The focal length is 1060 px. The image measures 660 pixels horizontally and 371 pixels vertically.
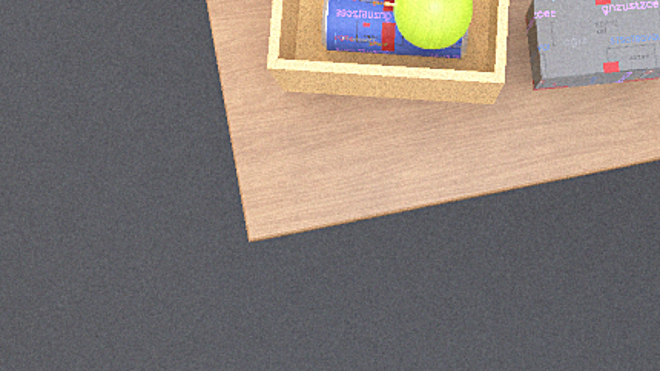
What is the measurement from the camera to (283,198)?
1.005 metres

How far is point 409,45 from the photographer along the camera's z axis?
96.0cm

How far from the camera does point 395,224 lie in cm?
178.2

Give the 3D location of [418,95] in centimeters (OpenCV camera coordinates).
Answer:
(8.2, -8.3, 97.9)

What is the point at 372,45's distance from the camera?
965mm

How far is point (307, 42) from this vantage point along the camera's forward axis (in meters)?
1.011

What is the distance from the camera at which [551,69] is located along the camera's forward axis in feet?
3.049

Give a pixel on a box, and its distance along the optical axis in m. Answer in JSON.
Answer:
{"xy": [599, 39], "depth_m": 0.928}

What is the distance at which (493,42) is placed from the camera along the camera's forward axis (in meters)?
0.919

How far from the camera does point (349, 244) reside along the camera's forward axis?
5.856ft
